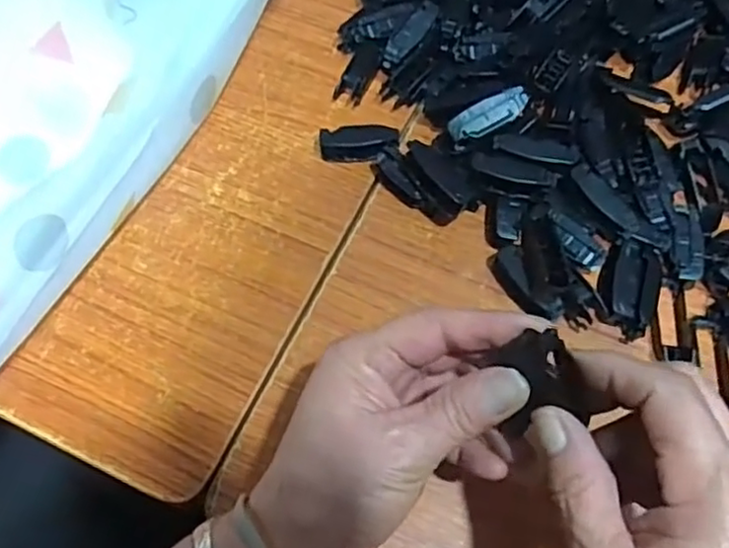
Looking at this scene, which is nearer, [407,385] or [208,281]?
[407,385]

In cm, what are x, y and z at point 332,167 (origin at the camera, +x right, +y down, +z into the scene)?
(-2.0, -6.7, 41.5)

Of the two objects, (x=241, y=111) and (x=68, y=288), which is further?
(x=241, y=111)

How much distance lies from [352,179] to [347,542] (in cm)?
22.7

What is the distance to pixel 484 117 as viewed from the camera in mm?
387

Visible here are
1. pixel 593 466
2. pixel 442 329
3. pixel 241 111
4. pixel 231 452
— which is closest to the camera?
pixel 593 466

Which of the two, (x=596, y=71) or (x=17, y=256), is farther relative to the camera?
(x=596, y=71)

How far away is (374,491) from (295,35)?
0.333 m

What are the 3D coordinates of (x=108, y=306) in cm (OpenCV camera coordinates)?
(-14.6, 1.9, 37.7)

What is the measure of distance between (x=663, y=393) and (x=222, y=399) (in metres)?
0.218

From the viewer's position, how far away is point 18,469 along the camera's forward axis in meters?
0.446

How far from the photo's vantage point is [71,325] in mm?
371

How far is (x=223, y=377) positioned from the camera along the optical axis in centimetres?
35.7

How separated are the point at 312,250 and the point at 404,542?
0.550 feet

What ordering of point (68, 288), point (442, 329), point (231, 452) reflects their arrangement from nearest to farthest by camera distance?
point (442, 329) → point (231, 452) → point (68, 288)

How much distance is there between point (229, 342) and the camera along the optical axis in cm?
36.6

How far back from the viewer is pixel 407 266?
0.387 meters

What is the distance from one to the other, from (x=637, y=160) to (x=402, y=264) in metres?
0.148

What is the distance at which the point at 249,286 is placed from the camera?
1.252ft

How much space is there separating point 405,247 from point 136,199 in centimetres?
16.5

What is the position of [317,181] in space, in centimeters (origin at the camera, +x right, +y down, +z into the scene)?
(-2.9, -5.8, 41.1)

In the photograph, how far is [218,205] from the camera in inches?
15.94

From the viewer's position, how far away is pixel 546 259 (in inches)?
13.77
